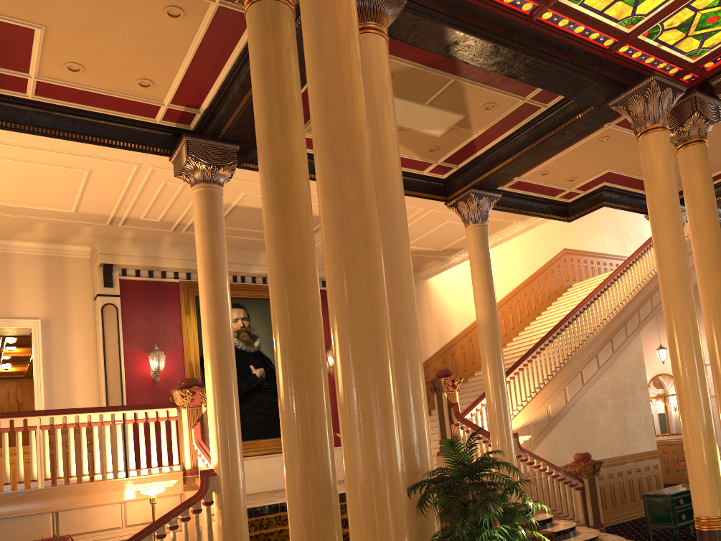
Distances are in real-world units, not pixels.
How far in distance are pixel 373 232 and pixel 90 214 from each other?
816 centimetres

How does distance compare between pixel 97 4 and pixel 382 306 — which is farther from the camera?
pixel 97 4

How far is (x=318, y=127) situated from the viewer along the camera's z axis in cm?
390

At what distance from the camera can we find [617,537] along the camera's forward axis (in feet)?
28.0

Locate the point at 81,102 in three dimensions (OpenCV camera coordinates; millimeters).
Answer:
(-3040, -1773, 7505)

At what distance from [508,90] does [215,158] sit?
3.58 m

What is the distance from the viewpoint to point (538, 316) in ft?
57.5

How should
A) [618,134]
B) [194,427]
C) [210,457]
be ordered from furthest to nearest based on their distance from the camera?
[618,134] → [194,427] → [210,457]

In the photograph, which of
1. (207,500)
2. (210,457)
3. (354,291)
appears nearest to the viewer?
(354,291)

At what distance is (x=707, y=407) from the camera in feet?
21.1

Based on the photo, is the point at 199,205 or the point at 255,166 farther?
the point at 255,166

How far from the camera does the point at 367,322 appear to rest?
138 inches

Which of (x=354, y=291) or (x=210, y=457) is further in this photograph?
(x=210, y=457)

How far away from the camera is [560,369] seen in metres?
11.9

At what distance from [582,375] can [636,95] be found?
21.2ft

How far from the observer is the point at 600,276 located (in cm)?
1777

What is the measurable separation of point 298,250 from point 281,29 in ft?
5.32

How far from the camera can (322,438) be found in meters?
4.05

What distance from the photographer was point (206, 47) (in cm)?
680

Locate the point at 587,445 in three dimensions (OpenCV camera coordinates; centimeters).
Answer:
(457, 346, 1179)

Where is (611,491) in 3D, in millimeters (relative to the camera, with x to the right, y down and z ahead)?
(5149, 4432, 11765)

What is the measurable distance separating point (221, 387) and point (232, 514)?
1418 millimetres

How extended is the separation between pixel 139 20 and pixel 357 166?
12.0ft
